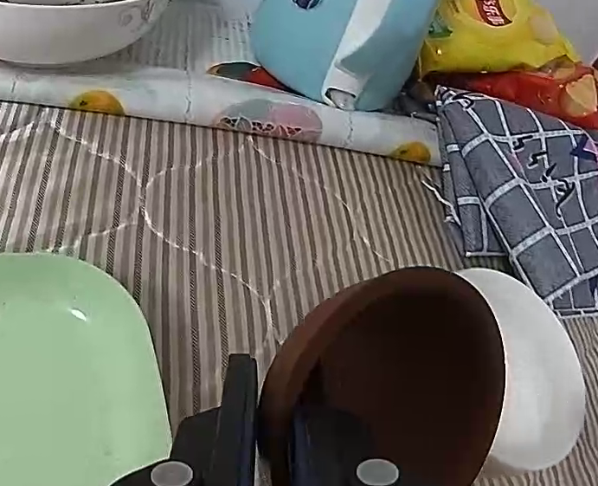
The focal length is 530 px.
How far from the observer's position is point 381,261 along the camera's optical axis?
1.187 ft

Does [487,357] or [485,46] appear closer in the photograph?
[487,357]

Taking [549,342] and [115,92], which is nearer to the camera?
[549,342]

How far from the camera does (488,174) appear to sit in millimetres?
375

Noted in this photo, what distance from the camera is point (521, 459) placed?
257 millimetres

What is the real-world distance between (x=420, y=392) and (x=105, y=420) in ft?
0.488

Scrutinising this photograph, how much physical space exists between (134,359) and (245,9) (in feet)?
1.315

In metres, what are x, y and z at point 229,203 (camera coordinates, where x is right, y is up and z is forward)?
(-0.045, 0.026, 0.342)

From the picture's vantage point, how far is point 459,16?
0.478m

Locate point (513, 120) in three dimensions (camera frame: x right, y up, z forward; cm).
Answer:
(18.1, 10.1, 41.3)

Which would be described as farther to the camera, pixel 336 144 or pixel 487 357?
pixel 336 144

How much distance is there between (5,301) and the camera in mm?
226

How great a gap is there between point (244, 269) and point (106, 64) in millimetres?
191

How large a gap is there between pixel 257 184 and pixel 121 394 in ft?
0.597

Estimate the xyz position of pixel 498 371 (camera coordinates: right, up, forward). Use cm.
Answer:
(5.3, -3.4, 13.2)

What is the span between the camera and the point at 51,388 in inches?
8.56

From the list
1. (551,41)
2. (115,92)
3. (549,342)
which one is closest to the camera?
(549,342)

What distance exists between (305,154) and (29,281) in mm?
230

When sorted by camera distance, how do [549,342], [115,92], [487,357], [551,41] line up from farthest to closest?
[551,41]
[115,92]
[549,342]
[487,357]

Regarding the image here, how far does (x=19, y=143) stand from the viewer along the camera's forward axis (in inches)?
12.00

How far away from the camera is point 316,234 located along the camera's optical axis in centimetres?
35.4

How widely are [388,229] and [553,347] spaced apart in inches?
5.72

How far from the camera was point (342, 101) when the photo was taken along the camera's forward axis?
1.312ft
